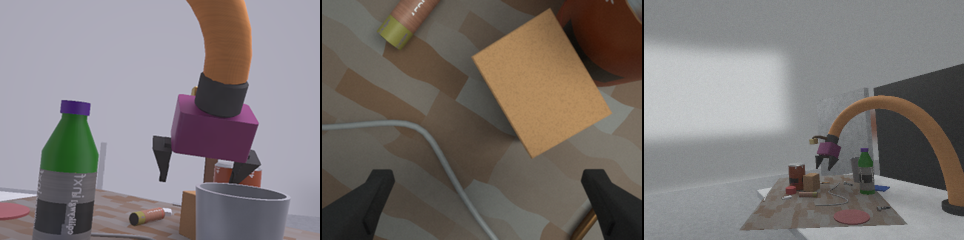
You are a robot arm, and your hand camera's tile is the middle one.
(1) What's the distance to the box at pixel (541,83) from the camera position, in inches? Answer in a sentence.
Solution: Measured from the camera, the box at pixel (541,83) is 4.9 in away.
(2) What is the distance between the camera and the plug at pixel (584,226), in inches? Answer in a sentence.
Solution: The plug at pixel (584,226) appears at a camera distance of 7.2 in.
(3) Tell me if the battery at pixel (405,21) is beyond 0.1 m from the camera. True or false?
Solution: true
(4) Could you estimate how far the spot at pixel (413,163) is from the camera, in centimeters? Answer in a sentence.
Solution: Along the camera's viewing axis, the spot at pixel (413,163) is 19.9 cm out.
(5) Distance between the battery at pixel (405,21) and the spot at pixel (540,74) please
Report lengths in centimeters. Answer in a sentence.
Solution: The segment joining the battery at pixel (405,21) and the spot at pixel (540,74) has a length of 10.8 cm.
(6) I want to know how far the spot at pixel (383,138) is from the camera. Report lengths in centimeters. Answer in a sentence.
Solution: Relative to the camera, the spot at pixel (383,138) sits at a depth of 19.9 cm.
